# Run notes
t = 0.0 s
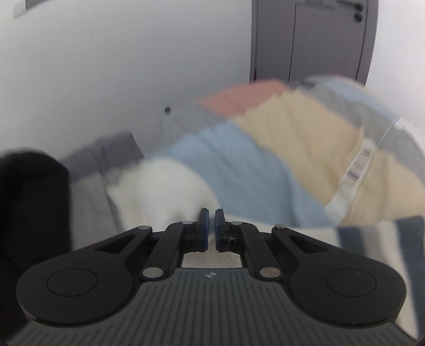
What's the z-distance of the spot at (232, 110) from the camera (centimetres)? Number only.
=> 36.9
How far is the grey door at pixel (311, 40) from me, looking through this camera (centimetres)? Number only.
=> 91.8
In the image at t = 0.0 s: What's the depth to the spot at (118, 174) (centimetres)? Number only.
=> 26.1
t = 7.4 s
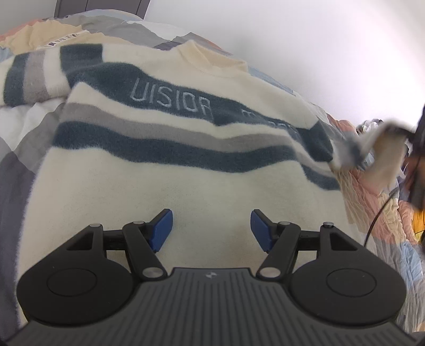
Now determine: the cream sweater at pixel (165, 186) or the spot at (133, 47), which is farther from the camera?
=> spot at (133, 47)
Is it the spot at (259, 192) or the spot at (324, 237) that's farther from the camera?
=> spot at (259, 192)
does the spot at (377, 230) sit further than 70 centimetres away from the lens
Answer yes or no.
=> No.
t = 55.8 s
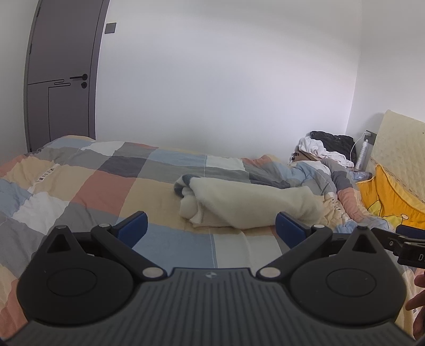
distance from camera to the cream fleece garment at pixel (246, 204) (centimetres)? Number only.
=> 49.7
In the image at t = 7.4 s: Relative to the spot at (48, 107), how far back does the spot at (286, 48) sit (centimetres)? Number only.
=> 74.6
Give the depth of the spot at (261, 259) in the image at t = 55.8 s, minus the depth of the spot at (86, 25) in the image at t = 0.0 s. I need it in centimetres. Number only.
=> -26.4
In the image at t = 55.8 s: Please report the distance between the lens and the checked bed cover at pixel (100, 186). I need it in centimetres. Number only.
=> 59.9
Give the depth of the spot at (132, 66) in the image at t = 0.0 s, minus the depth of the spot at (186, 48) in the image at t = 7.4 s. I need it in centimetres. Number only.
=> 62.6
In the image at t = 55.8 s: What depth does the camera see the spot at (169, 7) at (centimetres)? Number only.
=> 101.9
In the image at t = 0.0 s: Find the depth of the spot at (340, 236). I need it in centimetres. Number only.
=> 16.5
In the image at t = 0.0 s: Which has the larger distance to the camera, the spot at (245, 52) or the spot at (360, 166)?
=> spot at (245, 52)
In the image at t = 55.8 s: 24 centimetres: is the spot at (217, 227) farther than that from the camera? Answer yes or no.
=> Yes.
